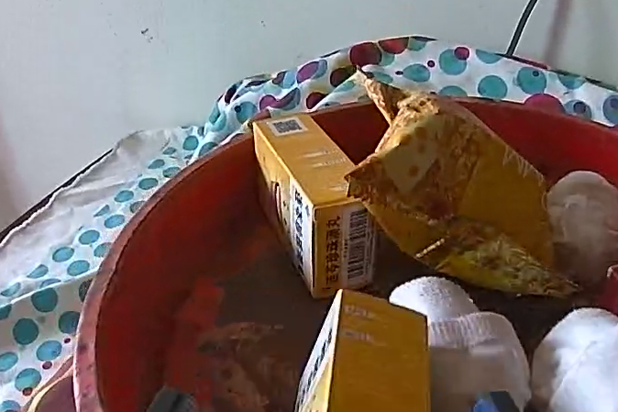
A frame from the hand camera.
Would a finger opening of 4 cm be too small for the gold snack bag at (442, 183)? Answer: Yes.
Left or right: in which direction does the gold snack bag at (442, 183) need to move to be horizontally centred, with the camera kept still? Answer: Left.
